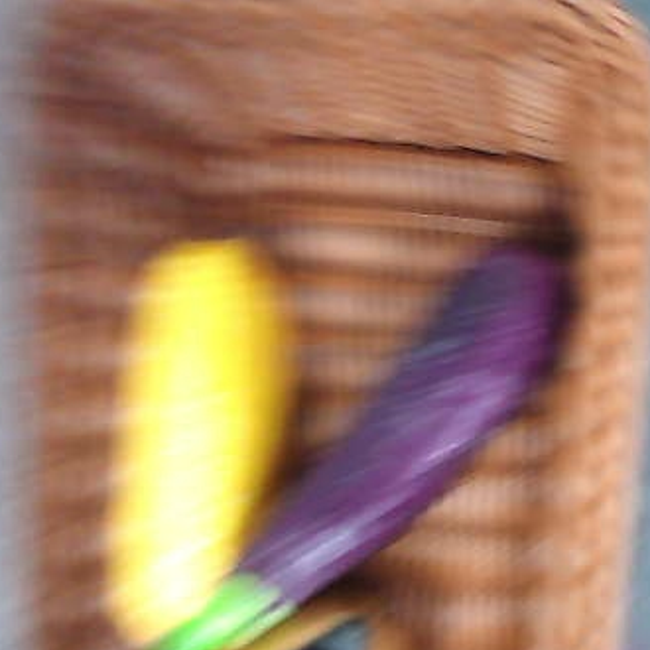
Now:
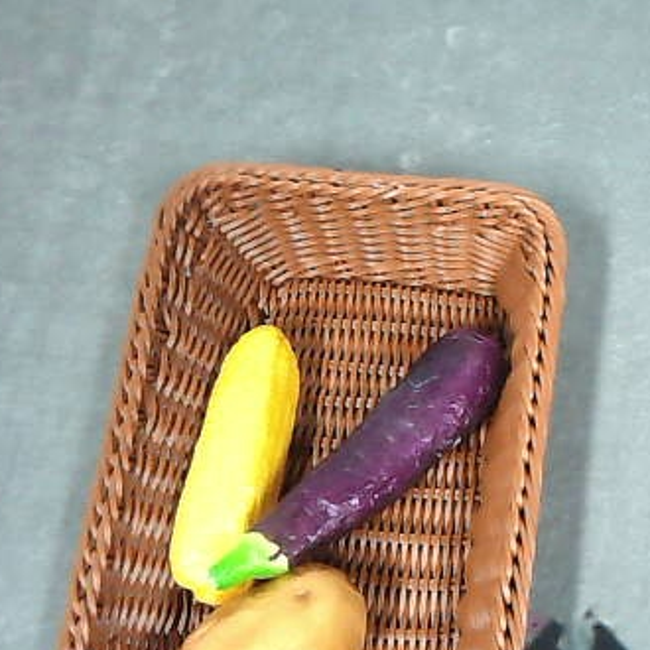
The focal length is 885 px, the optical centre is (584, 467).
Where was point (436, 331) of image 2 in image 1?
[475, 225]
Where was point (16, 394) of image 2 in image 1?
out of view
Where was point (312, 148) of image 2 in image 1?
out of view
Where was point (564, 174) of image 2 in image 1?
out of view
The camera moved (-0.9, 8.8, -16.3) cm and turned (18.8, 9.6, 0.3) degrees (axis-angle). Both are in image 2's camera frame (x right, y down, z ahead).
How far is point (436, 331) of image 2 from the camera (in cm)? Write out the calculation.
Match in image 1: (475, 225)
Lens distortion: small
Corrected for the turn = (475, 225) rotated by (-18.8, -9.6, -0.3) degrees = (325, 520)
Shift in y = 520 − 331 = 189 px
Pixels from centre = 520 − 467 = 53 px
Depth = (focal length × move down − pixels from centre × move ahead) ÷ shift = (885 × 8.8 − 53 × (-16.3)) ÷ 189 = (7788 − (-863.9)) ÷ 189 = 8651.9 ÷ 189 = 45.8 cm
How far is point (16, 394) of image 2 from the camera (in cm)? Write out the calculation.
Match in image 1: out of view, so can't triangulate
Estimated depth ≈ 45.8 cm
